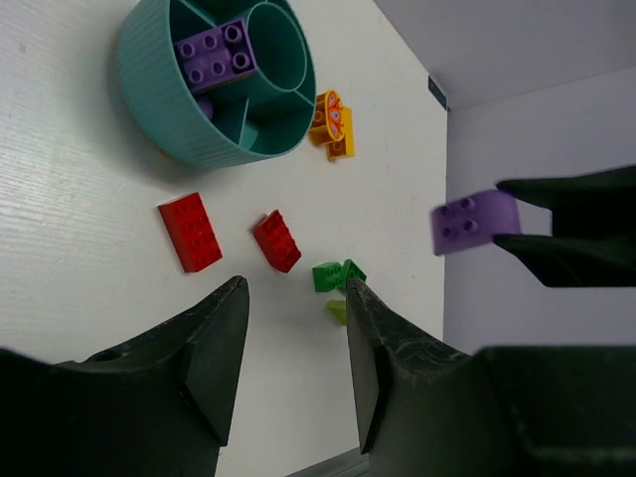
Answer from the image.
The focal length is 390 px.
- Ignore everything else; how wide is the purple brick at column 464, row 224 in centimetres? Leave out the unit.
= 3.5
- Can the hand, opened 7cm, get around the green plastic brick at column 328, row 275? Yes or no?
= yes
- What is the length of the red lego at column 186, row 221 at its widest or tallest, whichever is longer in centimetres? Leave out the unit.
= 6.2
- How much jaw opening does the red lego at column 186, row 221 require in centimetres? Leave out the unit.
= 3.5
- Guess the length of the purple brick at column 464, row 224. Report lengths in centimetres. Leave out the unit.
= 5.7
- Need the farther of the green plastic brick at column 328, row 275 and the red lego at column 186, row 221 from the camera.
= green plastic brick
